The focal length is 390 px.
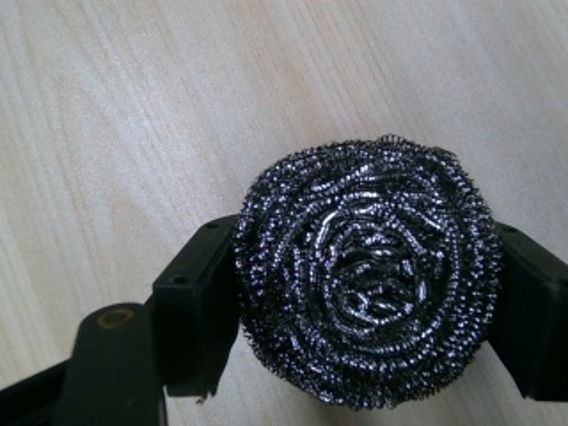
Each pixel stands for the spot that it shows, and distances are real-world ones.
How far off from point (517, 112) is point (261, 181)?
0.268 feet

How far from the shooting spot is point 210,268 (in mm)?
73

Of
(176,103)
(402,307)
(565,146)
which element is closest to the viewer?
(402,307)

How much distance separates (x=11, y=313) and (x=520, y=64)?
0.172 metres

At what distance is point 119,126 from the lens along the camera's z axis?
0.409 feet

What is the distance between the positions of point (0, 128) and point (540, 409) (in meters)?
0.181

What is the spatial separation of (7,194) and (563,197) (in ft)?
0.553

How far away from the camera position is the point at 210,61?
12.0 cm

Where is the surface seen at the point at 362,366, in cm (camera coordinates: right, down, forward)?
(1.3, 2.5, 6.2)

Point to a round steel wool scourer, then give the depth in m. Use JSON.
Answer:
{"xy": [368, 274], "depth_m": 0.060}

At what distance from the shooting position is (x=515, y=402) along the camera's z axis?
10.2 centimetres

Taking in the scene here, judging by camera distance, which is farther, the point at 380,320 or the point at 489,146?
the point at 489,146

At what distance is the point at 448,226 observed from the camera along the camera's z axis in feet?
0.194

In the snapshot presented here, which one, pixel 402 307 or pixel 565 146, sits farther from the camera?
pixel 565 146

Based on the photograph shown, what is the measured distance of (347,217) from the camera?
0.061m

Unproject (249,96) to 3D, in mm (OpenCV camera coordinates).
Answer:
(-10, -35, 118)

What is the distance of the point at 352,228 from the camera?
61 mm

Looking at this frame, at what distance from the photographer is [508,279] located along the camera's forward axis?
0.234 ft
